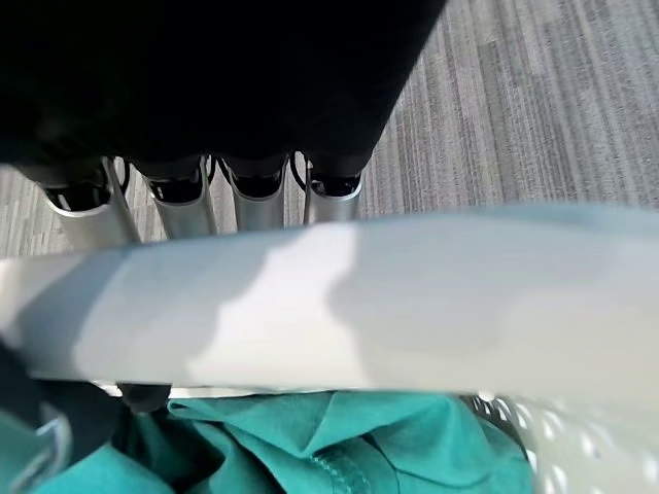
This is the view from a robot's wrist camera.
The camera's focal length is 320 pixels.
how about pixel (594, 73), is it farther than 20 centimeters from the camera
yes
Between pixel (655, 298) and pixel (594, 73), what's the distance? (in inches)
27 inches
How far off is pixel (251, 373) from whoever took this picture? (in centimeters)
9 centimeters
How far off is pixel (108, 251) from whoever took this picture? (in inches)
4 inches
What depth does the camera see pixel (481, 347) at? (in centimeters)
7 centimeters
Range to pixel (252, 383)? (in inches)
4 inches
